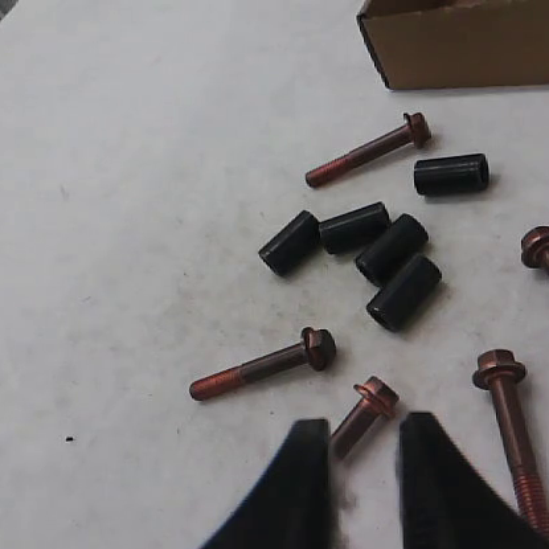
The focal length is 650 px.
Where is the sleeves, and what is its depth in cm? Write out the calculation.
Position in the image: (390, 249)
Opposite edges: (365, 276), (420, 224)
Size in the image = sqrt((420 - 365)^2 + (276 - 224)^2) = 76 px
True size ≈ 3.5 cm
Depth = focal length * true size / size in the image = 650 * 3.5 / 76 = 29.9 cm
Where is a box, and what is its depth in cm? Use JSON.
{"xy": [511, 46], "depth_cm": 32.2}
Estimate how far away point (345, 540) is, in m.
0.240
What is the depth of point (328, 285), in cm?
31.7
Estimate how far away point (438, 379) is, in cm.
26.3
